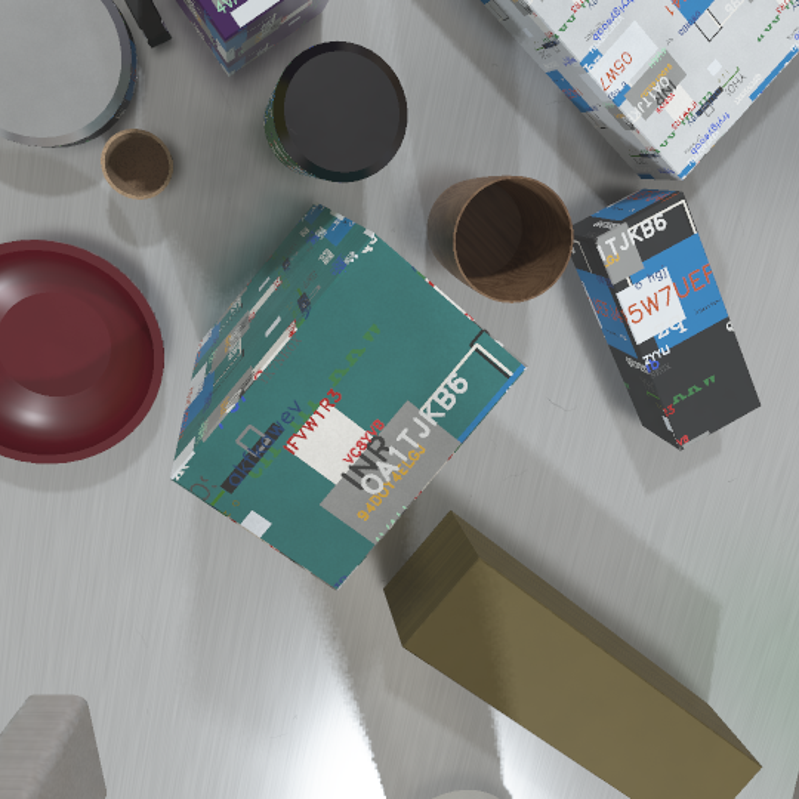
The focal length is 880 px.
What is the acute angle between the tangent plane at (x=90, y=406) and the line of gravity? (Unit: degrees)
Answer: 64 deg
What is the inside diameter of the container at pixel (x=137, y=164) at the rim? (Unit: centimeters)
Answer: 3.0 centimeters
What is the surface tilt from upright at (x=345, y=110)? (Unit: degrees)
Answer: 90 deg
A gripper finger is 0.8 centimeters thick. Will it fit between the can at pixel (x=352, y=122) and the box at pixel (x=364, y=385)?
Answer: yes
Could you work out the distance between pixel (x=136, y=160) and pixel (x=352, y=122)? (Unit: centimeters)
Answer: 16.3 centimeters
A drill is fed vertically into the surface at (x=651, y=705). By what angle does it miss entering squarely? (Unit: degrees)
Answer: 0 deg
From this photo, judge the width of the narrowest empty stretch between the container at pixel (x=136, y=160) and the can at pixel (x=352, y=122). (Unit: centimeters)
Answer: 4.7 centimeters
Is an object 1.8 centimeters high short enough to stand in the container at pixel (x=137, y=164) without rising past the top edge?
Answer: yes
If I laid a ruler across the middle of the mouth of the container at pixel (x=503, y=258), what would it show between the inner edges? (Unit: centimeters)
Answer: 5.9 centimeters
